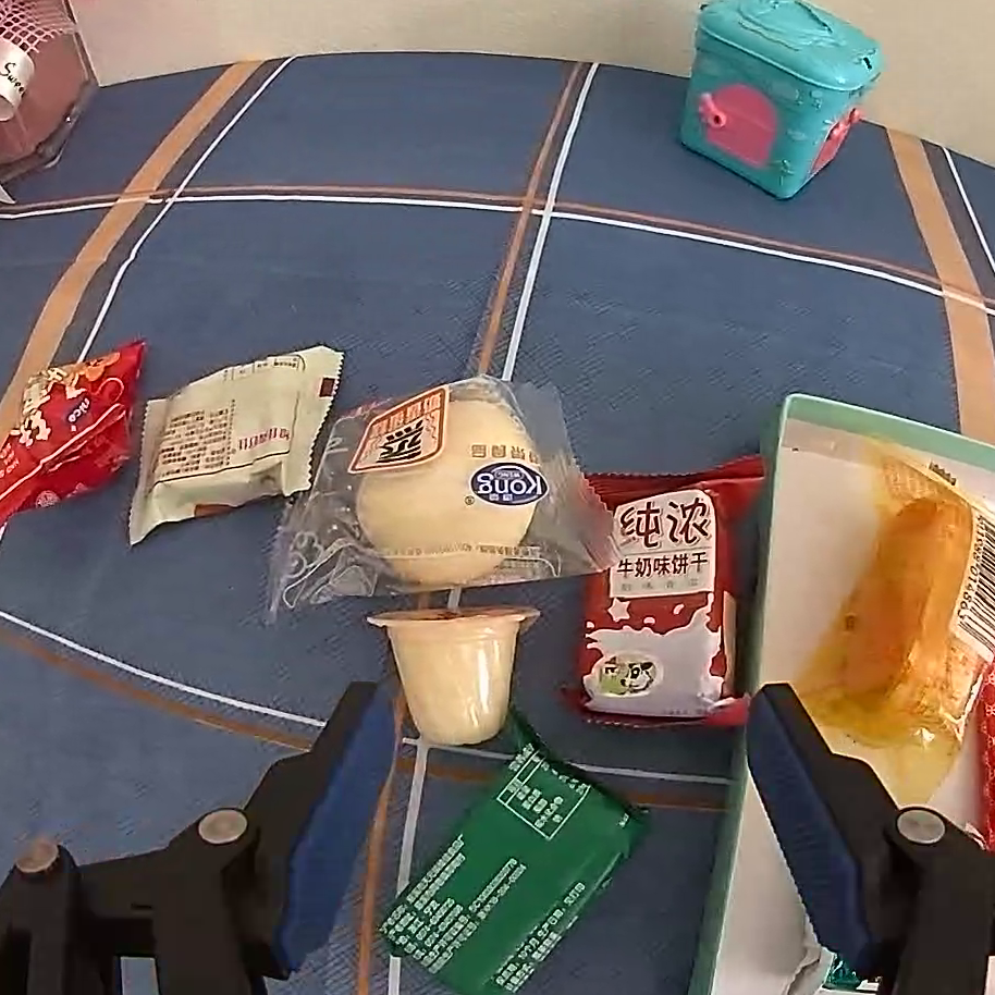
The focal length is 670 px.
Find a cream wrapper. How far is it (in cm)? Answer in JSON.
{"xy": [232, 452], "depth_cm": 22.0}
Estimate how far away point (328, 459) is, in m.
0.216
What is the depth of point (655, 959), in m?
0.187
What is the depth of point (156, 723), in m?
0.200
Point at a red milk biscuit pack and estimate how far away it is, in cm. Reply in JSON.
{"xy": [662, 604], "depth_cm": 19.8}
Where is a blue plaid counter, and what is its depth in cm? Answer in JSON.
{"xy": [243, 278], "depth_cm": 26.5}
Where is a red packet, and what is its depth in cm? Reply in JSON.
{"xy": [63, 435], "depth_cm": 20.5}
